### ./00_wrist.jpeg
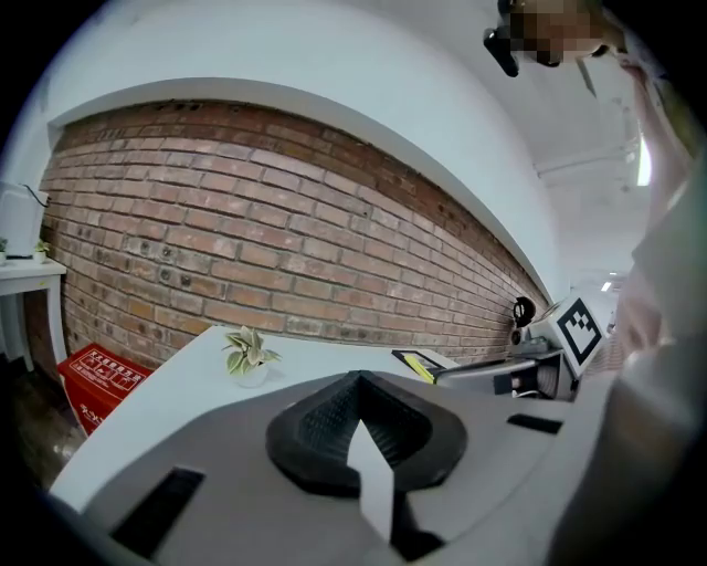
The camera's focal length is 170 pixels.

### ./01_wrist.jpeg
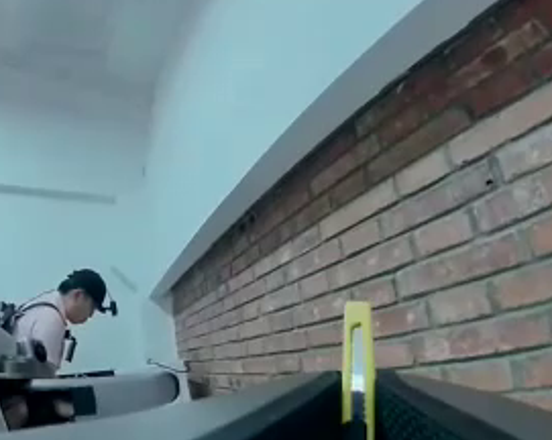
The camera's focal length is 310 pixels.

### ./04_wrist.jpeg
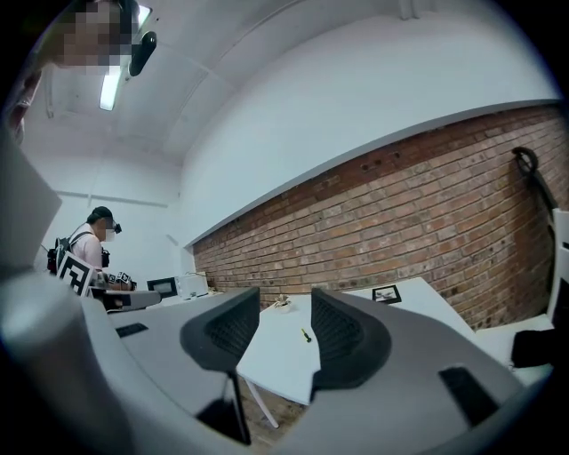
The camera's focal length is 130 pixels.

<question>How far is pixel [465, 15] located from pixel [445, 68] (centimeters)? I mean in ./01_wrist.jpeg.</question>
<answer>Approx. 10.7 centimeters</answer>
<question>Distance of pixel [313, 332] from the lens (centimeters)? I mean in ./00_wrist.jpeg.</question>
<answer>Approx. 49.0 centimeters</answer>
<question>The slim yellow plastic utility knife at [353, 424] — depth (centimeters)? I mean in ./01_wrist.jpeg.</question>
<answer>Approx. 9.5 centimeters</answer>
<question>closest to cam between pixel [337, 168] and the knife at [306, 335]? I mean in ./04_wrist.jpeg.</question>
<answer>The knife at [306, 335]</answer>
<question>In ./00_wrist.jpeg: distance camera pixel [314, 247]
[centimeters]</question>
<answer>Approx. 47.7 centimeters</answer>
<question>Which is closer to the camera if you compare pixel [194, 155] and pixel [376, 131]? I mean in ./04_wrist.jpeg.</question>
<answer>Pixel [376, 131]</answer>
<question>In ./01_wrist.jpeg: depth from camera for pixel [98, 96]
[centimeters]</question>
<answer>Approx. 245.1 centimeters</answer>
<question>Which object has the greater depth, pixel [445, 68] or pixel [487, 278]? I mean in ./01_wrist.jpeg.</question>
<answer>Pixel [445, 68]</answer>
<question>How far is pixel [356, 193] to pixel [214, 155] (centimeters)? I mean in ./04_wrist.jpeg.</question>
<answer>Approx. 147.4 centimeters</answer>
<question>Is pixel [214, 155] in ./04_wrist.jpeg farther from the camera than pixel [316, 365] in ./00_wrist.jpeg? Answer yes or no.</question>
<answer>Yes</answer>
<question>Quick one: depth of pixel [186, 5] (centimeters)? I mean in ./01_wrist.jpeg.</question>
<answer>Approx. 191.0 centimeters</answer>
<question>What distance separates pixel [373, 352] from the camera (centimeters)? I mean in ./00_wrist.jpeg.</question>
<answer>Approx. 51.7 centimeters</answer>
